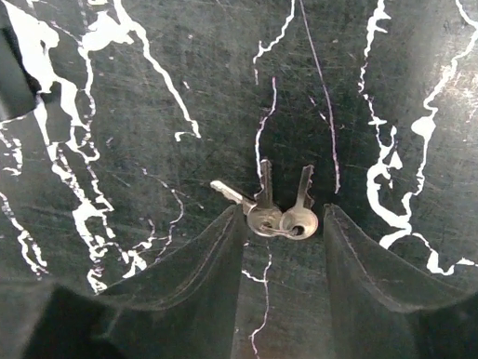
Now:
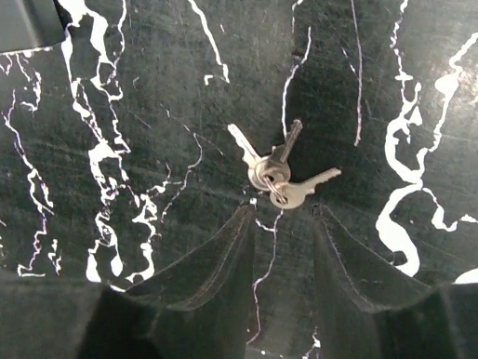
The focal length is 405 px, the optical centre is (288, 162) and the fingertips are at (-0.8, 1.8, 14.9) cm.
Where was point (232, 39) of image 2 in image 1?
[197, 95]
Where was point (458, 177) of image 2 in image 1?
[448, 220]
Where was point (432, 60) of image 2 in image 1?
[405, 103]
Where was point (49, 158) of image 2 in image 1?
[37, 220]
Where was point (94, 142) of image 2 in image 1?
[77, 203]
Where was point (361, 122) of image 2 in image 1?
[338, 169]
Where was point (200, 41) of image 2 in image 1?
[167, 99]
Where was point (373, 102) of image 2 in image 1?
[348, 149]
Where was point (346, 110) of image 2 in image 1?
[322, 158]
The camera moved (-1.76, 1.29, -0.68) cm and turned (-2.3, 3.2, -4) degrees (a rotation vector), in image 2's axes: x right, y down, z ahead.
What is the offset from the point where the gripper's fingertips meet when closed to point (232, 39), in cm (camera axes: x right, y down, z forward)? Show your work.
In image 1: (197, 95)
Lens distortion: small
With the camera's turn undone = (197, 95) rotated by (2.3, -3.2, 4) degrees = (178, 70)
Disparity in x = 178 - 232 = -54 px
Pixels from centre = 178 - 288 = -110 px
Depth = (focal length · move right - pixels from centre · move ahead) / disparity = (405 · (-1.76) - (-110) · (-0.68)) / (-54) = (-712.8 - 74.8) / (-54) = -787.6 / (-54) = 14.6 cm
Right of the camera = (x - centre x) · depth / focal length = (232 - 288) · 14.6 / 405 = -2.0 cm
Down from the camera = (y - centre y) · depth / focal length = (39 - 162) · 14.6 / 405 = -4.4 cm
From the fingertips = (right, down, depth) - fingertips = (-2.0, -4.4, 14.6) - (-0.8, 1.8, 14.9) = (-1.2, -6.2, -0.3) cm
Between the fingers? no
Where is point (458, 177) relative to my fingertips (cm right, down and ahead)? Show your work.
In image 1: (448, 220)
Lens distortion: small
With the camera's turn undone = (448, 220) rotated by (2.3, -3.2, 4) degrees = (418, 212)
Disparity in x = 418 - 458 = -40 px
Pixels from centre = 418 - 288 = 130 px
Depth = (focal length · move right - pixels from centre · move ahead) / disparity = (405 · (-1.76) - 130 · (-0.68)) / (-40) = (-712.8 - (-88.4)) / (-40) = -624.4 / (-40) = 15.6 cm
Right of the camera = (x - centre x) · depth / focal length = (458 - 288) · 15.6 / 405 = 6.5 cm
Down from the camera = (y - centre y) · depth / focal length = (177 - 162) · 15.6 / 405 = 0.6 cm
From the fingertips = (right, down, depth) - fingertips = (6.5, 0.6, 15.6) - (-0.8, 1.8, 14.9) = (7.3, -1.2, 0.7) cm
Between the fingers? no
